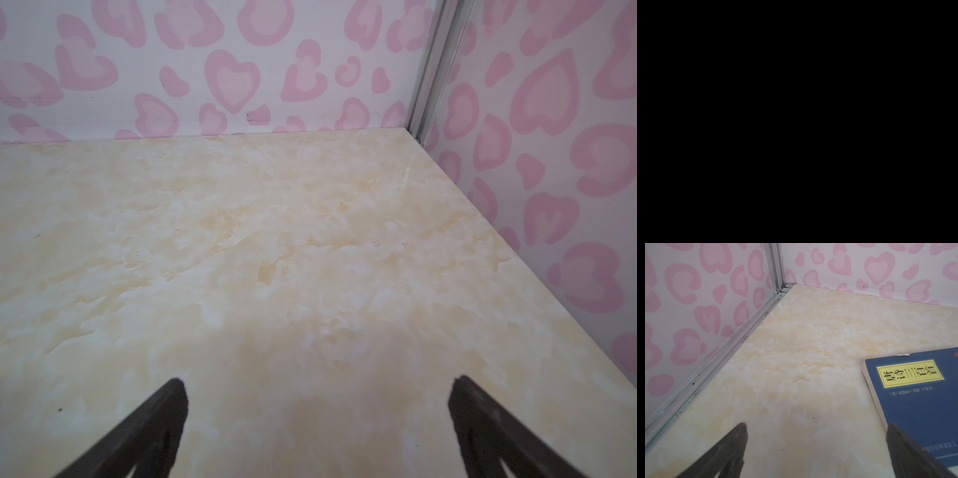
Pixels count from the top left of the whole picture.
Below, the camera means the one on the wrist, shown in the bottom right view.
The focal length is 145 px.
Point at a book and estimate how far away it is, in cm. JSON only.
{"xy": [949, 402], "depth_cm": 18.5}
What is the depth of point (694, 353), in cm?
27.8
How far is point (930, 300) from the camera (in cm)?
39.0
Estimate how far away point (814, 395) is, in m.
0.206
